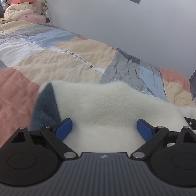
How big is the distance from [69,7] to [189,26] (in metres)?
1.661

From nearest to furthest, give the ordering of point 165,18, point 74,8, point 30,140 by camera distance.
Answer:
point 30,140
point 165,18
point 74,8

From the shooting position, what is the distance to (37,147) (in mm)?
64

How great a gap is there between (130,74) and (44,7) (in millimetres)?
1679

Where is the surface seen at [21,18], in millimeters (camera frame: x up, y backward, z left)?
(920, -913, 929)

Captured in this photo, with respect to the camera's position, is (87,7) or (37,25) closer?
(37,25)

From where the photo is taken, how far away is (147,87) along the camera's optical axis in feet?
1.392

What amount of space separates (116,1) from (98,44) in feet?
3.559

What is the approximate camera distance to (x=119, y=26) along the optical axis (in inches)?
49.10

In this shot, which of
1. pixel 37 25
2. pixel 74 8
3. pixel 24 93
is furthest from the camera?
pixel 74 8

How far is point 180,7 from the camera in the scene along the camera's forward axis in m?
0.859

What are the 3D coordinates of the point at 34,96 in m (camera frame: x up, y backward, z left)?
(0.003, -0.214, 0.130)

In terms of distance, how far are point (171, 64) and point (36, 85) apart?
5.483 ft

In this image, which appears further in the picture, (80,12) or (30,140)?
(80,12)

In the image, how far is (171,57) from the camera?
1292 millimetres

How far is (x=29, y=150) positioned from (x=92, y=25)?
1.580 meters

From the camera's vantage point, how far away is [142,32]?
4.002 ft

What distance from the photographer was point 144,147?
0.068 m

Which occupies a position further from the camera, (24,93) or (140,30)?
(140,30)

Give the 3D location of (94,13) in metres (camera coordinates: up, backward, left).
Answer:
(1.075, -1.210, 0.068)

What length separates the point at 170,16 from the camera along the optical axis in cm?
99.0

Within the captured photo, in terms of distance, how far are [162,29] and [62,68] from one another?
1.458m

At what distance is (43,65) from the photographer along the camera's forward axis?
293 mm
